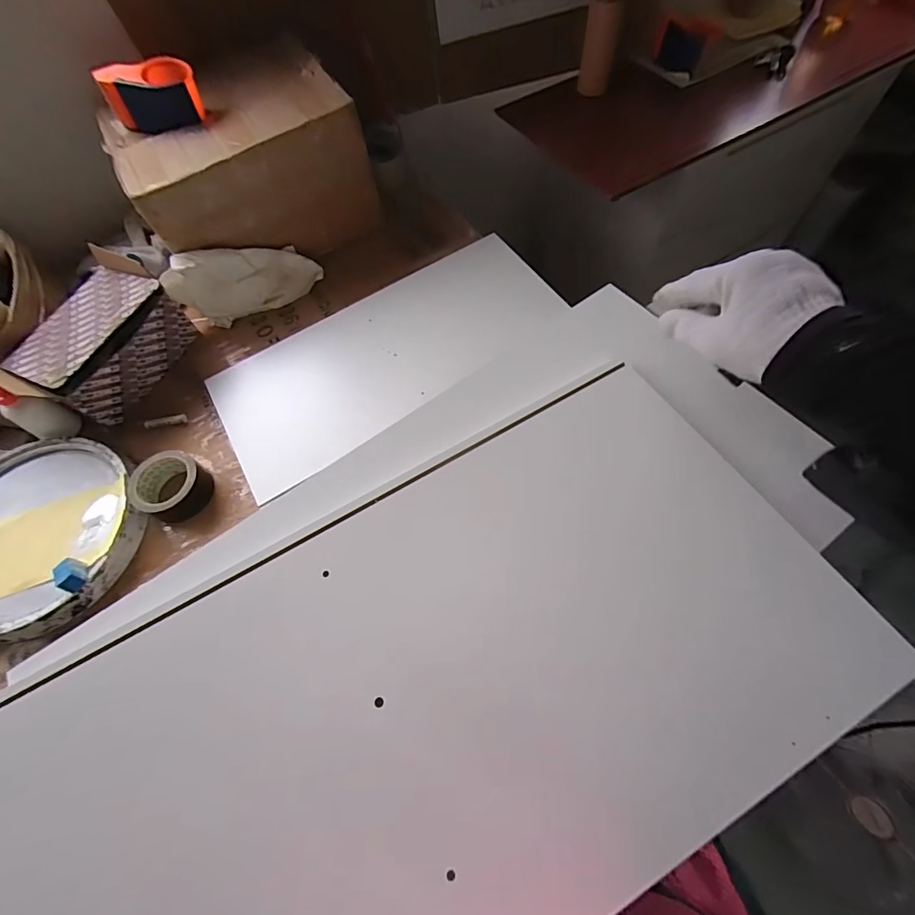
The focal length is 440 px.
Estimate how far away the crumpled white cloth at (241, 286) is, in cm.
81.1
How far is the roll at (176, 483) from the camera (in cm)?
66.3
